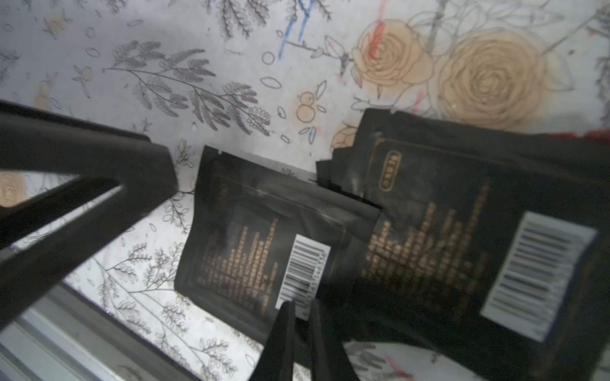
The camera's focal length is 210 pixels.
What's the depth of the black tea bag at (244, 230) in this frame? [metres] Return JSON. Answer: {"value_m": 0.102}
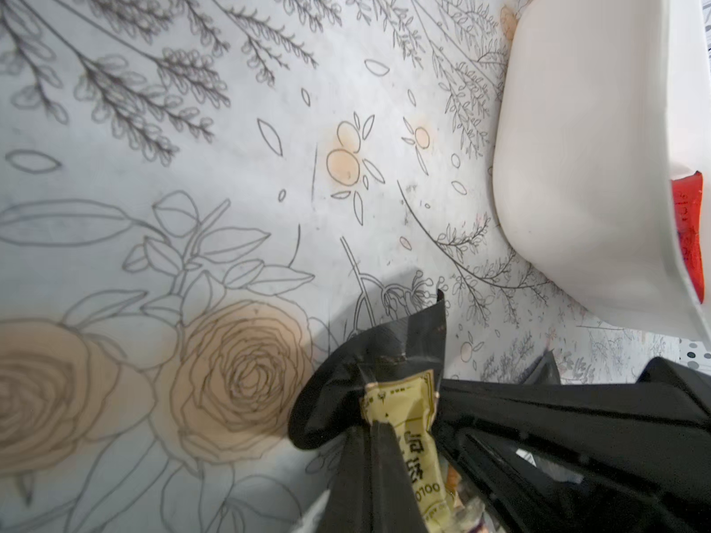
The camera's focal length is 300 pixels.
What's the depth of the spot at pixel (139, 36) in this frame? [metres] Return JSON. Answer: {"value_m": 0.067}
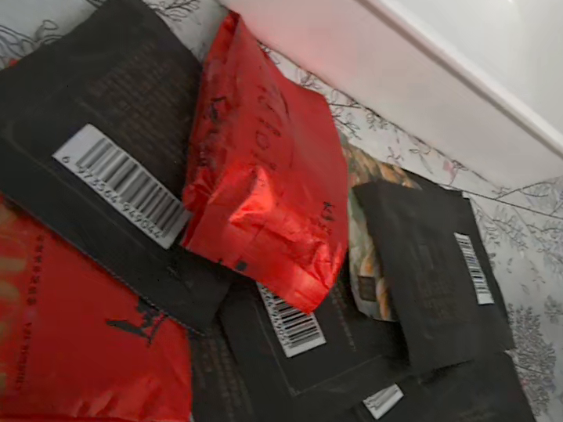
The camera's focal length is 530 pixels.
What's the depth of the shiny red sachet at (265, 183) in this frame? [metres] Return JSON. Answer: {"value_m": 0.166}
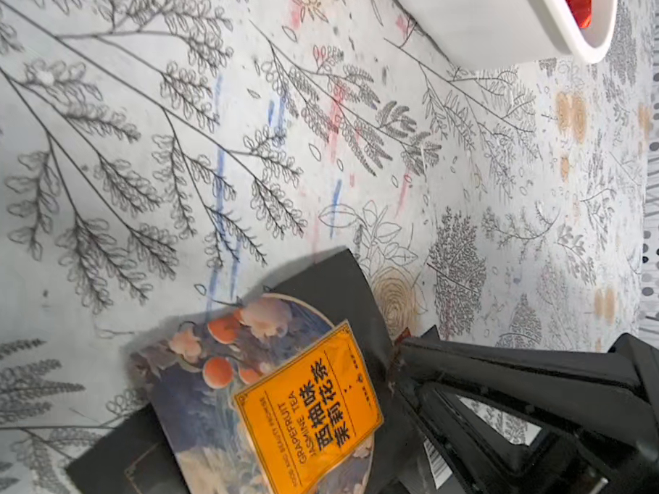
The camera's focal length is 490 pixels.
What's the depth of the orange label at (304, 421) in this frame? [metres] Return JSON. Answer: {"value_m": 0.149}
